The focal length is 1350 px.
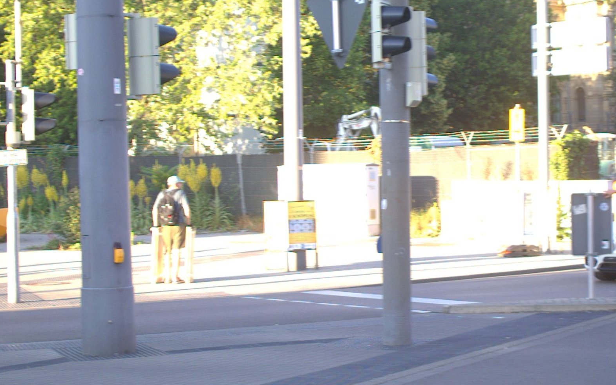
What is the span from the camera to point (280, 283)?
22.2m

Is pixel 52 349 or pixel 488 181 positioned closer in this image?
pixel 52 349

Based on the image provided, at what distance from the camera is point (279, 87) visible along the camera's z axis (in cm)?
5411

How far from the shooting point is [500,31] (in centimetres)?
7288

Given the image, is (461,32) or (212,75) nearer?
(212,75)

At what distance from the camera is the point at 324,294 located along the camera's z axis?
20.3 meters

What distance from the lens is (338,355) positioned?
1229cm

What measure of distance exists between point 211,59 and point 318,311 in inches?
1843

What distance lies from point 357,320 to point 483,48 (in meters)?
58.6

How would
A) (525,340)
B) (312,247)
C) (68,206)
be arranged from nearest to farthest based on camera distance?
1. (525,340)
2. (312,247)
3. (68,206)

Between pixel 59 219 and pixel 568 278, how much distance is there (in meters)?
21.8

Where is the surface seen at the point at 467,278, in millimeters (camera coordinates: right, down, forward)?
(2668, 1432, 22503)

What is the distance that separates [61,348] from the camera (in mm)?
13619

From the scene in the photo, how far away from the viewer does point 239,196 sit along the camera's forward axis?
130ft

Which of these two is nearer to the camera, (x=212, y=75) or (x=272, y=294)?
(x=272, y=294)

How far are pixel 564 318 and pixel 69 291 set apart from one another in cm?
968

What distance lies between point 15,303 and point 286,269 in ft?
21.0

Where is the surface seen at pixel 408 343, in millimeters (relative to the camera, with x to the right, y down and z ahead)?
(937, 1400, 12519)

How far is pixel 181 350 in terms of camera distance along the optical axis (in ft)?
43.0

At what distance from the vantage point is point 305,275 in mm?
23677

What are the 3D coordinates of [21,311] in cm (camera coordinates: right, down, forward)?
(-403, 167, 1889)

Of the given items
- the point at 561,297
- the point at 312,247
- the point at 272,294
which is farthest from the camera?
the point at 312,247

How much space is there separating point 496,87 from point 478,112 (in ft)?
7.60
